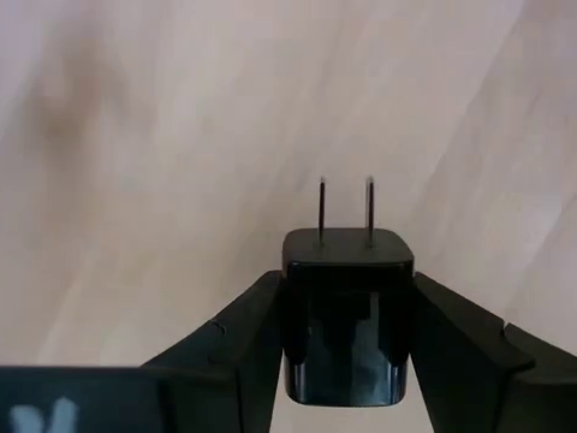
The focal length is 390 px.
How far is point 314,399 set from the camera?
9.6 cm

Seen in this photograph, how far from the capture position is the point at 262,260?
0.14 m

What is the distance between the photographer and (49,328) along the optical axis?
138mm

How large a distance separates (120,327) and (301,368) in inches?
2.99

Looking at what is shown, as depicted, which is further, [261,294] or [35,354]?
[35,354]

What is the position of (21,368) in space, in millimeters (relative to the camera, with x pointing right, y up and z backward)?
(-25, -14, -36)

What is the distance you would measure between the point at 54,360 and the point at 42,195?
0.192 feet

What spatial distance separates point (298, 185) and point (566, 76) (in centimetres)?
10.4

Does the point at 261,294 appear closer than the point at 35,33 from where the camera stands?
Yes

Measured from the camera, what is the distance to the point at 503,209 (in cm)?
13.8

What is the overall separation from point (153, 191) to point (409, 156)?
0.297ft

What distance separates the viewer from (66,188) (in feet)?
0.45

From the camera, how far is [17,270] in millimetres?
137

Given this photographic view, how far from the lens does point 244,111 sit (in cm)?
13.6

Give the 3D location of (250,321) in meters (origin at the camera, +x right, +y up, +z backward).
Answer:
(-0.007, -0.020, -0.073)

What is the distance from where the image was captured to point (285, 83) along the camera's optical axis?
0.14 meters

